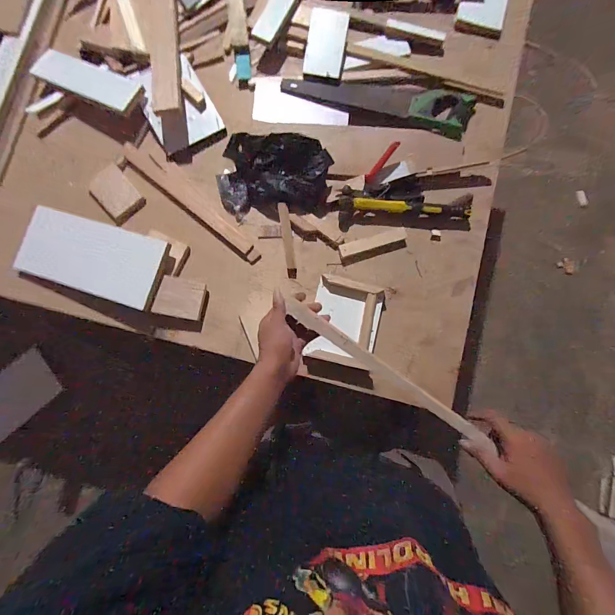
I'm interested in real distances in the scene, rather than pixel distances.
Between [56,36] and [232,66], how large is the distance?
398mm

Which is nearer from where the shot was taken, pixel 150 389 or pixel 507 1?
pixel 150 389

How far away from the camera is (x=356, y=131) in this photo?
68.5 centimetres

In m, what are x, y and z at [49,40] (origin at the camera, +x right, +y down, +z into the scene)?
(-0.578, -0.600, 0.745)

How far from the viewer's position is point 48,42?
2.438ft

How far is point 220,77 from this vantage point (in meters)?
0.750

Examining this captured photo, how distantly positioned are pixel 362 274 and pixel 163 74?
23.79 inches

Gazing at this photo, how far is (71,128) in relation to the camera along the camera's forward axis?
74.1 cm

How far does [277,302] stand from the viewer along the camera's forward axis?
0.523 meters

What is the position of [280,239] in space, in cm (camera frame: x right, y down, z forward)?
(-5.8, -14.9, 71.9)

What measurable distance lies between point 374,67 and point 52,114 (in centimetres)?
72.8

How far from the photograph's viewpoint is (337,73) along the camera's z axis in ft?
2.388

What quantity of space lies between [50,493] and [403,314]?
0.640 meters

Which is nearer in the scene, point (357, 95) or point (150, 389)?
point (150, 389)

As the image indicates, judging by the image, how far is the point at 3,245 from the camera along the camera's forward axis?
0.719 m

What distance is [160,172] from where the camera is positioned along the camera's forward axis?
29.23 inches

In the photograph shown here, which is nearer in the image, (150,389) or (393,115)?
(150,389)

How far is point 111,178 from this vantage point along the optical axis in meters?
0.735

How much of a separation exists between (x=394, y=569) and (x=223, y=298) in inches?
22.02

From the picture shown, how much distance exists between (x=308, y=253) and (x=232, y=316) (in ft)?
0.701

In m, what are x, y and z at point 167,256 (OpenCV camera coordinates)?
(-0.288, -0.106, 0.683)
